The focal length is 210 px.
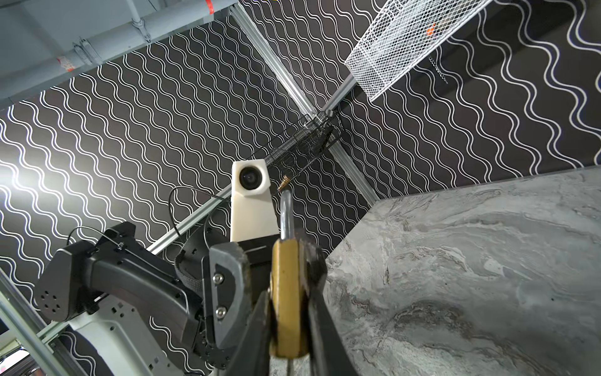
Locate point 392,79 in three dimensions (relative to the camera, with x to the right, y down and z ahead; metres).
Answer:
(0.205, -0.192, 0.419)

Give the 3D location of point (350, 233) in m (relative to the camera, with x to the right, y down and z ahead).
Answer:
(0.221, 0.174, 0.762)

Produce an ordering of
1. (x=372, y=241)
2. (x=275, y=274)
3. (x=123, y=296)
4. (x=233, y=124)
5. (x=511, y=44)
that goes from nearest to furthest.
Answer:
(x=275, y=274), (x=123, y=296), (x=511, y=44), (x=372, y=241), (x=233, y=124)

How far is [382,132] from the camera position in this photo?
0.69m

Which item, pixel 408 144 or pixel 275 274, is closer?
pixel 275 274

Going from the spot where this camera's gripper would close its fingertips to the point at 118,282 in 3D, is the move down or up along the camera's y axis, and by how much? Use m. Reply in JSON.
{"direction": "down", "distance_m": 0.072}

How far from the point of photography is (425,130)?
0.57m

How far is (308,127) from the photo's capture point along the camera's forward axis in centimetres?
84.4

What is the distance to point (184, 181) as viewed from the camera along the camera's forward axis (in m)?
0.70

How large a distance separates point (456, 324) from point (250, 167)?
0.35m

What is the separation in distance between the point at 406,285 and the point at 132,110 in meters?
0.89

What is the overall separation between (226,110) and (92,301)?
0.63 m

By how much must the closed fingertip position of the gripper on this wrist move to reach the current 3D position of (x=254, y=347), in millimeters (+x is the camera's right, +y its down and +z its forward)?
(-9, -7, -35)

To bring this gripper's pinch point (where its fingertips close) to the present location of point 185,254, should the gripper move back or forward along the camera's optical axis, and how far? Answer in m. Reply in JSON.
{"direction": "forward", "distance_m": 0.147}

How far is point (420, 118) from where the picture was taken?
1.856 feet

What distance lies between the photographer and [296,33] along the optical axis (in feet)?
2.40

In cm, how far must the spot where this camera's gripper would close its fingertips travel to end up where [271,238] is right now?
10.1

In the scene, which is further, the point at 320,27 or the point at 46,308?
the point at 320,27

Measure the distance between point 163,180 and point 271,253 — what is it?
0.64 m

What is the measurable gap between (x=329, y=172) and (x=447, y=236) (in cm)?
49.2

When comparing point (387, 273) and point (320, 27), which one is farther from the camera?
point (320, 27)

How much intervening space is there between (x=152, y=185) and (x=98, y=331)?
44.5cm

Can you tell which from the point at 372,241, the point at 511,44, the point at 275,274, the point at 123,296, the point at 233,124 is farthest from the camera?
the point at 233,124

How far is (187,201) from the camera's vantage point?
694 mm

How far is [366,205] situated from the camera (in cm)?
90.3

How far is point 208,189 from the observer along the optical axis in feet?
2.36

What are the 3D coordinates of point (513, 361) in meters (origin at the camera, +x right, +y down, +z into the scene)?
(0.244, 0.181, 0.228)
